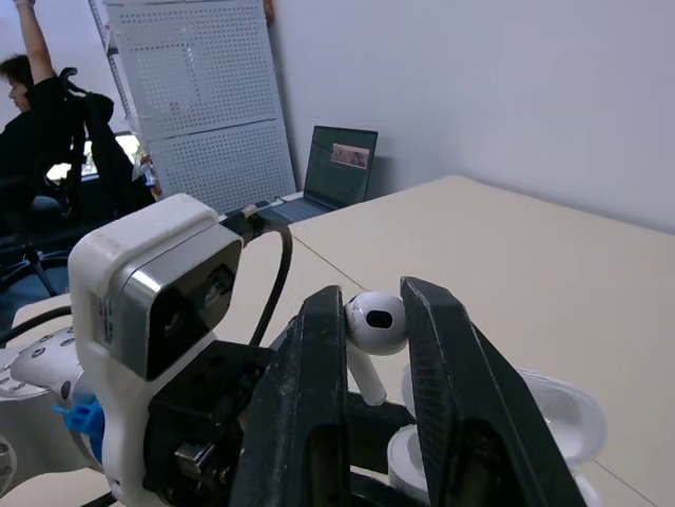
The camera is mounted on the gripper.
I want to know how far the point at <154, 467> is from the camera. (Unit: cm) Use a full sentence. The depth of the point at <154, 467> is 13.6 cm.
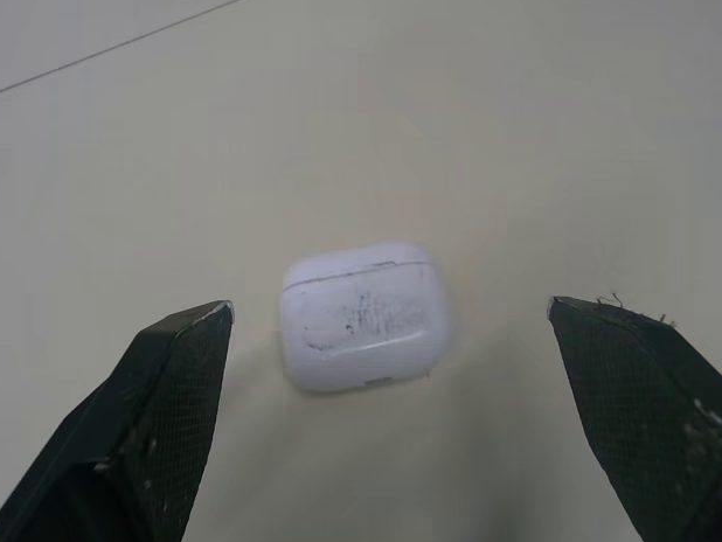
I want to know how far the point at <634, 328> is from the camera. (Unit: cm) Use a full sentence. The depth of the point at <634, 328> is 7.3 cm.
